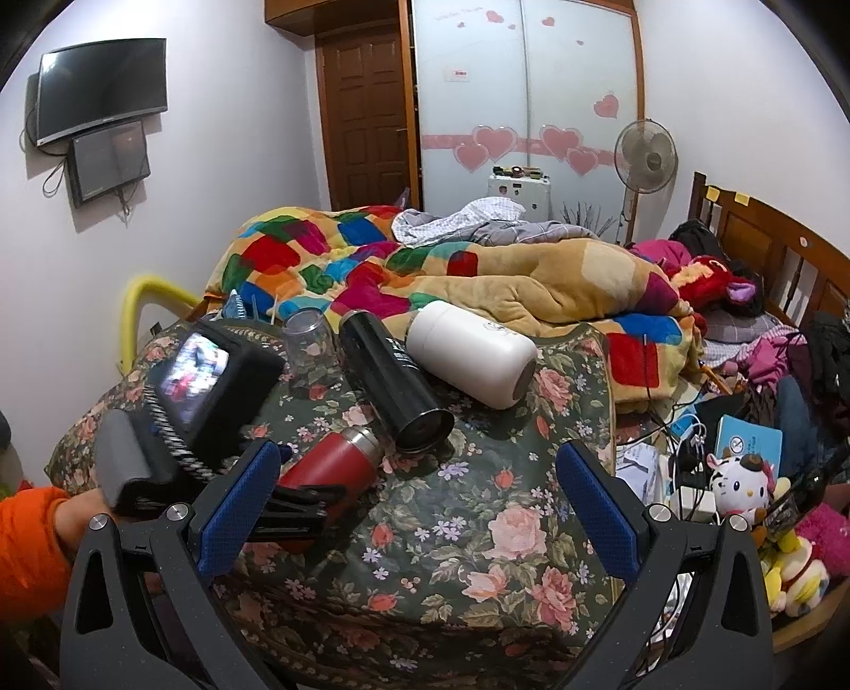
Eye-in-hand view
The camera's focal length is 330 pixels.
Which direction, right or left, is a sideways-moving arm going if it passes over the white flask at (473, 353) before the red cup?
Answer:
left
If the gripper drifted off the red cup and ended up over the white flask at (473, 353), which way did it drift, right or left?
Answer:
right
